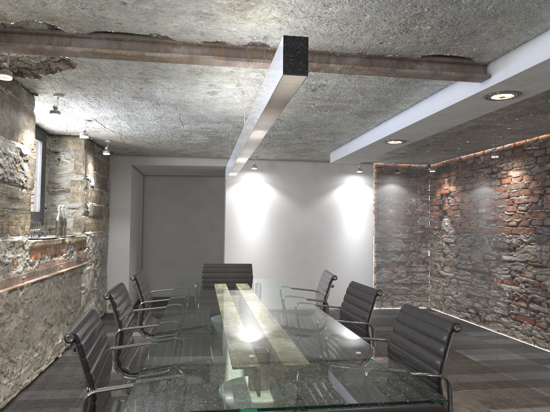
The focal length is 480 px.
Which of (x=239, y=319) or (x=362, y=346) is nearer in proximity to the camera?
(x=362, y=346)

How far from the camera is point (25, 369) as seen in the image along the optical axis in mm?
3393

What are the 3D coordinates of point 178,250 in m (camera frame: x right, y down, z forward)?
(-1.61, 0.75, 7.92)

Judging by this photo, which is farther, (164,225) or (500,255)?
(164,225)

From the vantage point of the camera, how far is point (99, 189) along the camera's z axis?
5804 mm

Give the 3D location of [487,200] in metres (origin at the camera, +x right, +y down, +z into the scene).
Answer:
(1.89, -0.05, 4.23)

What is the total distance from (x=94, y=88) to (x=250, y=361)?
7.95 feet

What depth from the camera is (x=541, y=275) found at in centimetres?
355

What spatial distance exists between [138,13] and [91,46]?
43 centimetres

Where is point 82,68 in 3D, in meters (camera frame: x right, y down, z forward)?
(-1.18, -0.84, 2.92)

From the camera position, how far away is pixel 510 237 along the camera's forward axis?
12.8 ft

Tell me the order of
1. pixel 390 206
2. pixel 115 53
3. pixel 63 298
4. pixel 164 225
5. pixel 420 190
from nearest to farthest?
1. pixel 115 53
2. pixel 63 298
3. pixel 420 190
4. pixel 390 206
5. pixel 164 225

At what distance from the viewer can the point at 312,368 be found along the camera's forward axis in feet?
5.42

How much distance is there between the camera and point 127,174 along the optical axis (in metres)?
6.52

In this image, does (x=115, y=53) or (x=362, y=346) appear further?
(x=115, y=53)

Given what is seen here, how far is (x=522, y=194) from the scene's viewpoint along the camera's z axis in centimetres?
377

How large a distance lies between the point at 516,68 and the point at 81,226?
4.34 m

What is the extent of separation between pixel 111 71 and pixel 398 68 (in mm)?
1732

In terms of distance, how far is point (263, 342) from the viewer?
6.61 ft

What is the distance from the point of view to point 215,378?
1.53 m

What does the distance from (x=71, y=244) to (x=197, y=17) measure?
310 cm

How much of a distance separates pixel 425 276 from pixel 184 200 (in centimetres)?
422

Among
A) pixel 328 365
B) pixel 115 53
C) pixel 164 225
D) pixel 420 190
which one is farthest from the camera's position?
pixel 164 225
